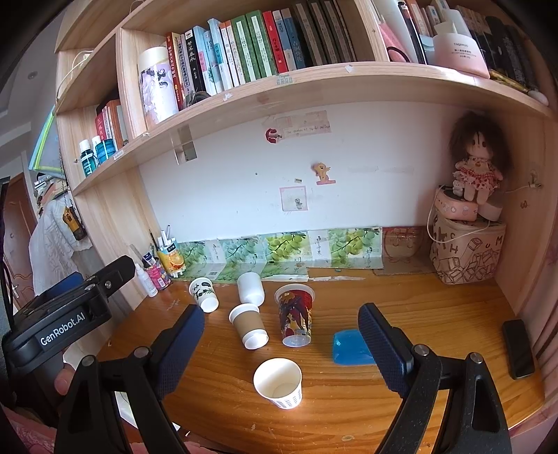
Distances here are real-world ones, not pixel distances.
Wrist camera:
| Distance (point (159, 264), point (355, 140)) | 736 millimeters. |
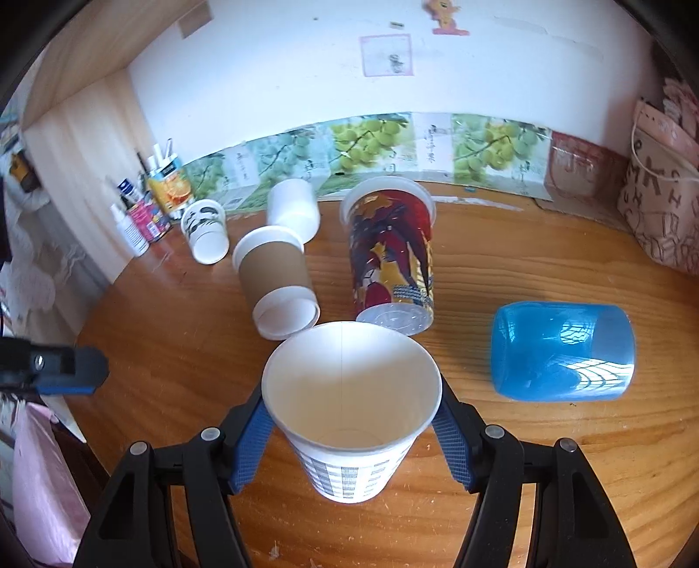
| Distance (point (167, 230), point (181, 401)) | 450 millimeters. |
